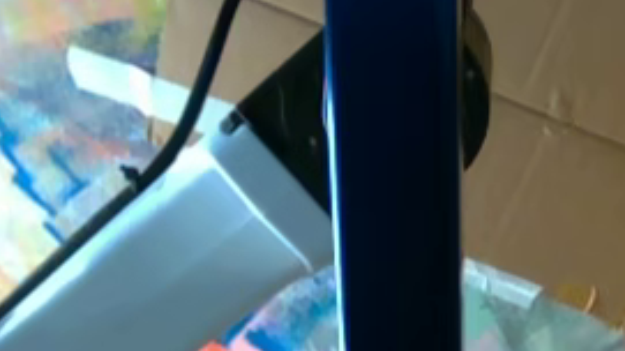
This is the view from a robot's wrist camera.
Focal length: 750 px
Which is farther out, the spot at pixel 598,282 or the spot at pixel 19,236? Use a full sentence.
Between the spot at pixel 598,282 and the spot at pixel 19,236, the more distant from the lens is the spot at pixel 19,236.
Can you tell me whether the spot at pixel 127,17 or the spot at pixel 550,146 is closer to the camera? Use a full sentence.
In this photo, of the spot at pixel 127,17 and the spot at pixel 550,146, the one closer to the camera is the spot at pixel 550,146.
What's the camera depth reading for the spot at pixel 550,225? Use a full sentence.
The z-distance from the camera to the spot at pixel 550,225 is 0.817 m.
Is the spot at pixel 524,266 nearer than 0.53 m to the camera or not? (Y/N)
N
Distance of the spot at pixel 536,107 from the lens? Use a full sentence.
The spot at pixel 536,107 lies at roughly 0.763 m from the camera.
